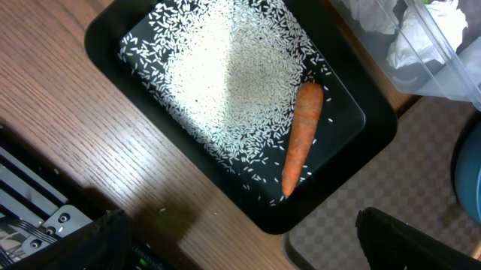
In the camera's frame, with x right, y up, z backward, what is the (x, y, z) position of the carrot in metres? -> [0.069, 0.036, -0.249]
